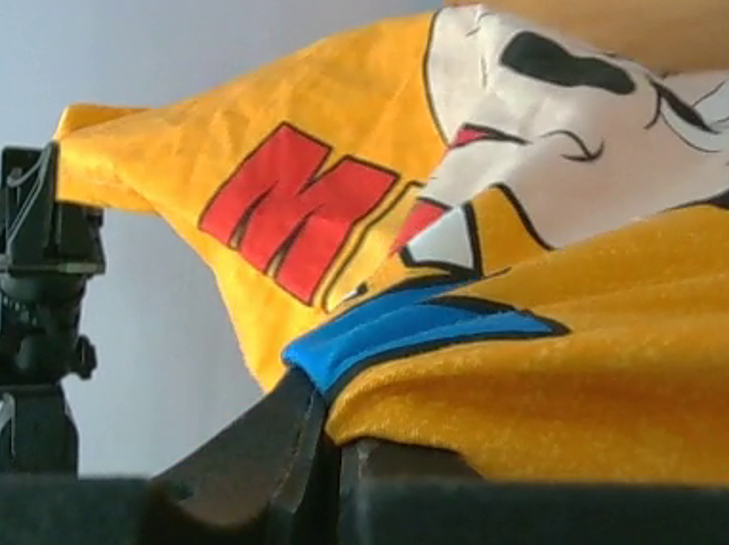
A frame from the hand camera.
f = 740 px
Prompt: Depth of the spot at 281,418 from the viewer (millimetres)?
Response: 99 mm or so.

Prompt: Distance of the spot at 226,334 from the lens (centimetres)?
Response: I'd say 95.1 cm.

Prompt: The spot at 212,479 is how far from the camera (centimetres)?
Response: Estimated at 7.9 cm.

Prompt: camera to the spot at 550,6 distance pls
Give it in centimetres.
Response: It's about 74.9 cm away.

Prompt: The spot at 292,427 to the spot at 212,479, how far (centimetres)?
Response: I get 1.8 cm.

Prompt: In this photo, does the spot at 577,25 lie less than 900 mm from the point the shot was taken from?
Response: Yes.

